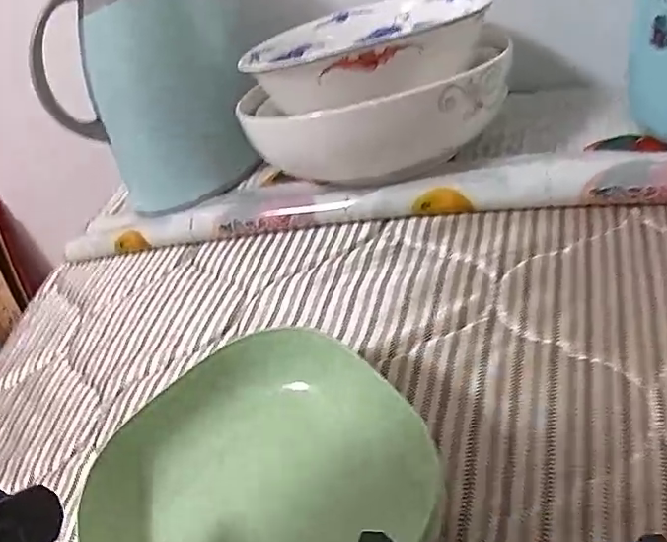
What distance separates the surface at (497, 372) from the camera?
[A] 36.7 cm
[B] 26.1 cm
-> B
Compute the norm of the vector from the surface at (436, 396) to the surface at (291, 364).
[A] 2.4 cm
[B] 4.0 cm
[C] 11.1 cm
[D] 6.6 cm
-> D
Estimate the true distance between the surface at (493, 137) and the surface at (517, 125).
[A] 11.0 cm
[B] 23.0 cm
[C] 2.5 cm
[D] 5.2 cm
-> C
